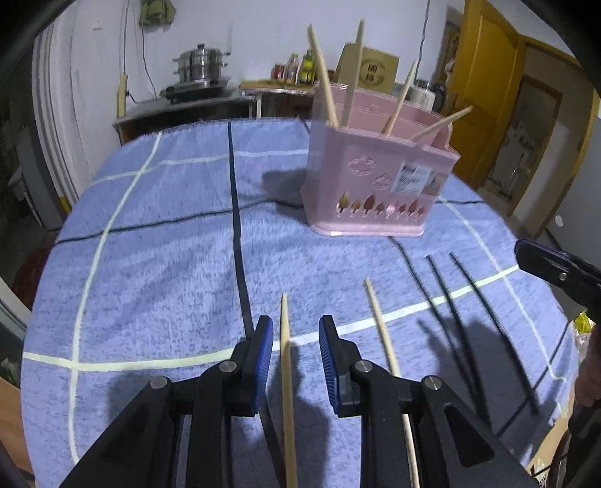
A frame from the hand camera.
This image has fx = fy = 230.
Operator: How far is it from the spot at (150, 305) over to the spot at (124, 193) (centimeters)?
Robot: Roughly 20.9 cm
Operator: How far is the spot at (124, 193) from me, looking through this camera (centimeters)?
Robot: Roughly 25.0 cm
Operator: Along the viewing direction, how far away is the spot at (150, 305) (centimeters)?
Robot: Roughly 15.6 cm
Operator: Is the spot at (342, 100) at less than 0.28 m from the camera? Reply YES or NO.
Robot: YES
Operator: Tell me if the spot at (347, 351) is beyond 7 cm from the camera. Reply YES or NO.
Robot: YES
